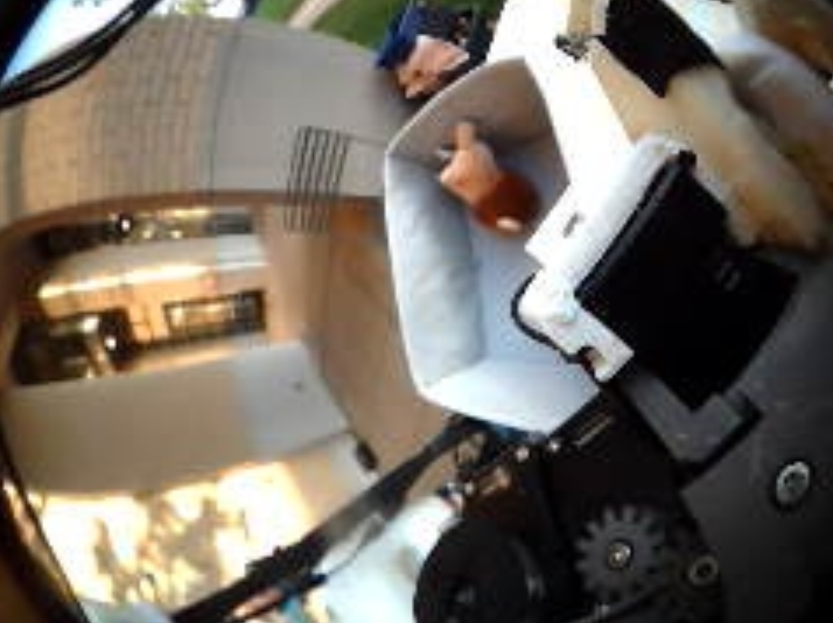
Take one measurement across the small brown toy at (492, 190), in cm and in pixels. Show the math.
Physical span ≈ 13.2 cm
Edges: (455, 153), (527, 225)
Apparent span = √((527 - 455)² + (225 - 153)²) = 102 px
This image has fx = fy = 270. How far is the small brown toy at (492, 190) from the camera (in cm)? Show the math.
Distance from the camera = focal length · physical span / apparent span = 270 · 13.2 / 102 = 34.9 cm
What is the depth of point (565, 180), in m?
0.316
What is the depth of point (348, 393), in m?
2.957
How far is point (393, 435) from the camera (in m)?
2.303
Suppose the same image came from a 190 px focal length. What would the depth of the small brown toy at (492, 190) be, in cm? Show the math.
Distance from the camera = focal length · physical span / apparent span = 190 · 13.2 / 102 = 24.6 cm
